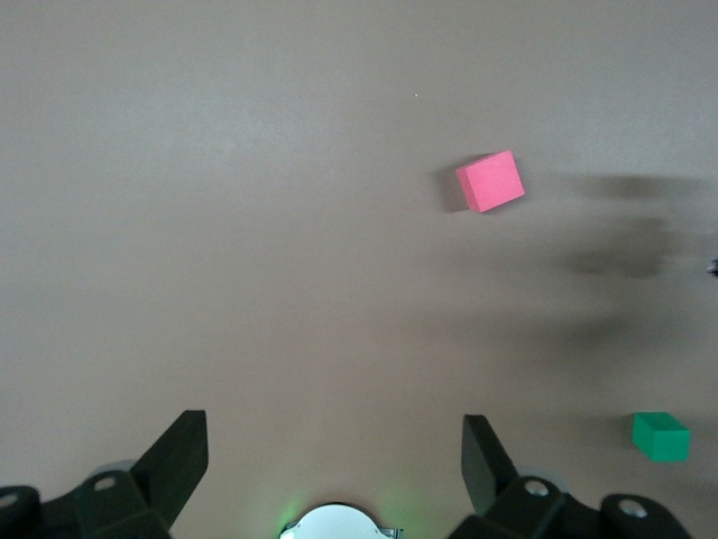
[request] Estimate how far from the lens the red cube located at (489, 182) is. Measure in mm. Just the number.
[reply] 540
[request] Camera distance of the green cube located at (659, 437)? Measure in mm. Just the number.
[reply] 615
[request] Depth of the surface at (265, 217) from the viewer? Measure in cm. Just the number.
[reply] 61.5
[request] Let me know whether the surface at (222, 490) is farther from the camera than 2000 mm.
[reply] No
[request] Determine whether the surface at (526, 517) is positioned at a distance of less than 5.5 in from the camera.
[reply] Yes
